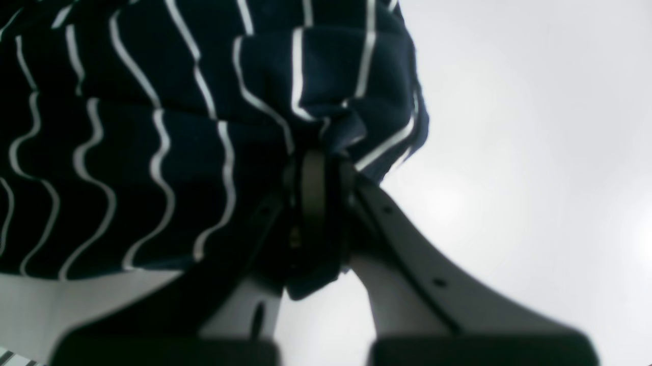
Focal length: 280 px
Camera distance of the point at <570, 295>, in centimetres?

22.7

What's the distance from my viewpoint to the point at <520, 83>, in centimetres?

20.6

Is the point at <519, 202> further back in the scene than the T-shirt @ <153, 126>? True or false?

True.

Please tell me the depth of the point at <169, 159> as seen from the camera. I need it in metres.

0.139

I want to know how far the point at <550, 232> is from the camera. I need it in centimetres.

21.9

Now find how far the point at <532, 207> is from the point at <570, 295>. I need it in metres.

0.086

